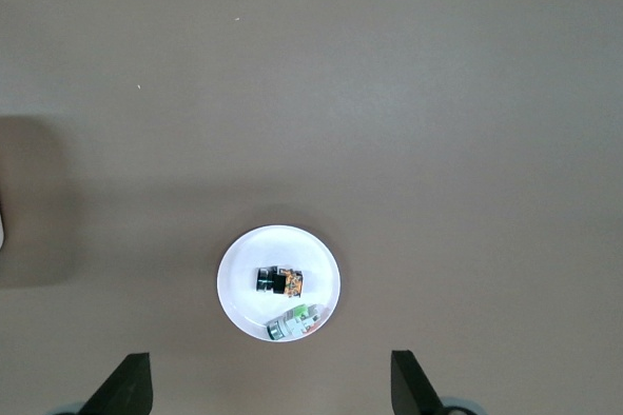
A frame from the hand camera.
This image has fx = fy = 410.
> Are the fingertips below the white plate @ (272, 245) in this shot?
Yes.
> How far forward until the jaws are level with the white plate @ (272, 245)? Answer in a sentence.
Counting only the direction the gripper points, the white plate @ (272, 245) is ahead of the jaw tips by 44.6 centimetres.
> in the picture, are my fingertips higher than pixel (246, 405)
Yes.
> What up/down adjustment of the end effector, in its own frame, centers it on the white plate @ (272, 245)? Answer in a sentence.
For the arm to point straight at the white plate @ (272, 245), its up/down shift in the end effector's frame is 4.4 centimetres down.
